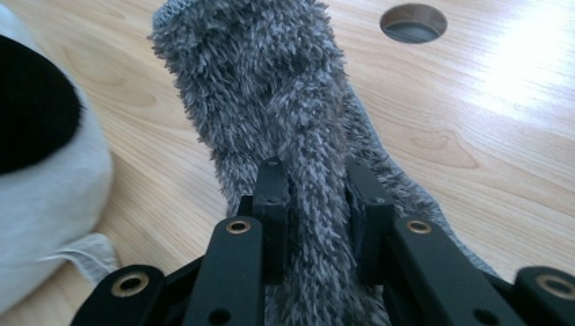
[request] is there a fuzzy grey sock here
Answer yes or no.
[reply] Yes
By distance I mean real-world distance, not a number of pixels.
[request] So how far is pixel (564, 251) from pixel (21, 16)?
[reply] About 49.5 cm apart.
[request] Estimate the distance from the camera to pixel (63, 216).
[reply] It's 15.2 cm away.
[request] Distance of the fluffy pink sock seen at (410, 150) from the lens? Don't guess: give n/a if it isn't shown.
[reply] n/a
